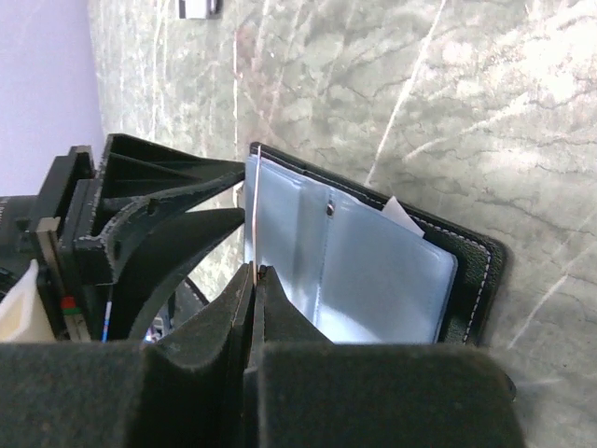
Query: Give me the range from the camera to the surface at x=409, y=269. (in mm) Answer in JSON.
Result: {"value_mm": 150}
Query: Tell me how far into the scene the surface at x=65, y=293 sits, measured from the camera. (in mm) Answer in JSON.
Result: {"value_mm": 156}
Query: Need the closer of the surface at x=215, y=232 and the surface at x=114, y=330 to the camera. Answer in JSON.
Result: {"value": "surface at x=114, y=330"}
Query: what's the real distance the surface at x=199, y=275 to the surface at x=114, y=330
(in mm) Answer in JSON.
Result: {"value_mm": 188}
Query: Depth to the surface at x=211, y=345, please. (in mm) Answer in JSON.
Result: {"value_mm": 75}
